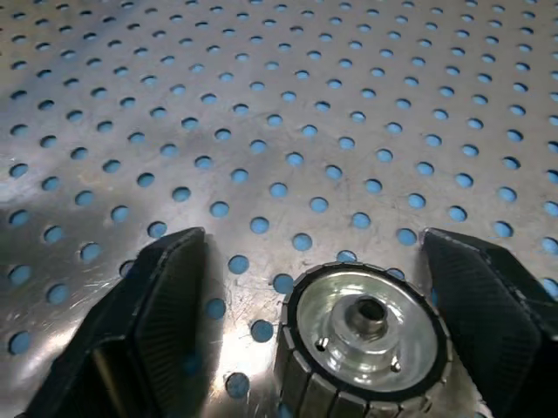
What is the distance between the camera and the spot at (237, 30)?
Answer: 167 mm.
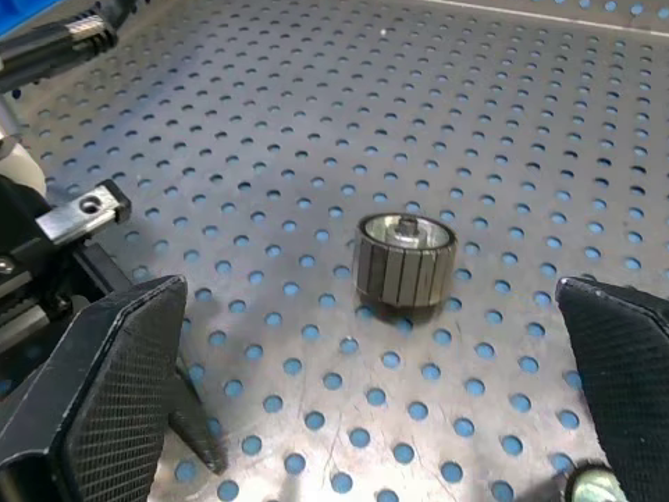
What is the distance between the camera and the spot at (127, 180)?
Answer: 262 mm.
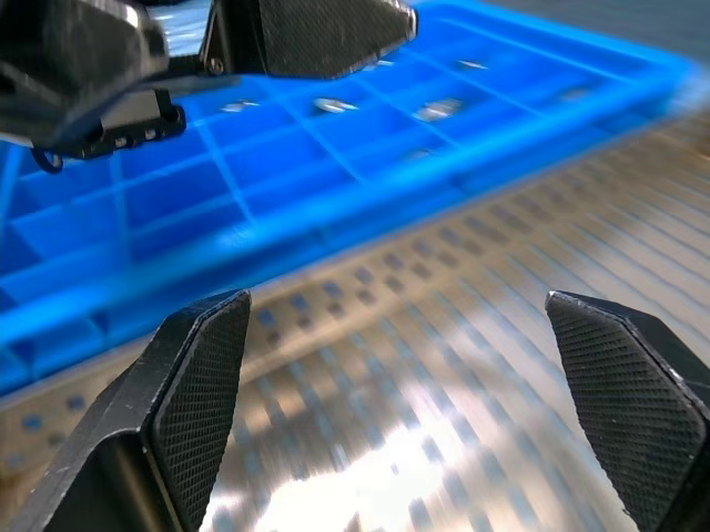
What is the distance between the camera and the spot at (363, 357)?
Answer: 172 mm.
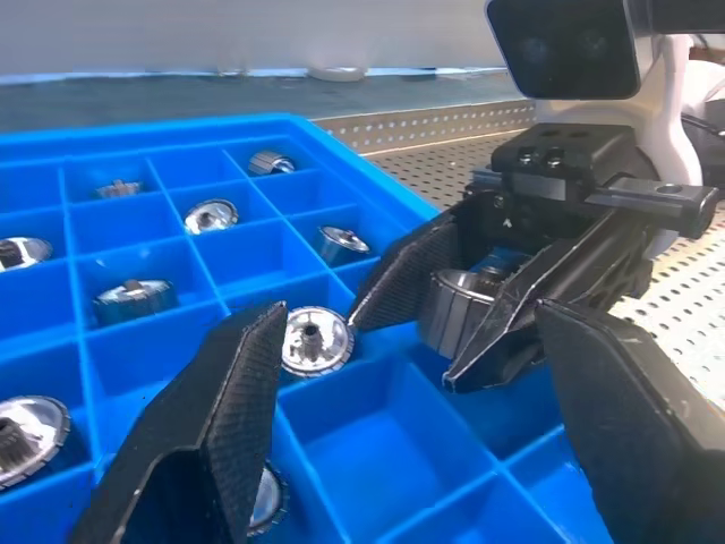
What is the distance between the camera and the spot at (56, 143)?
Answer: 274 mm.
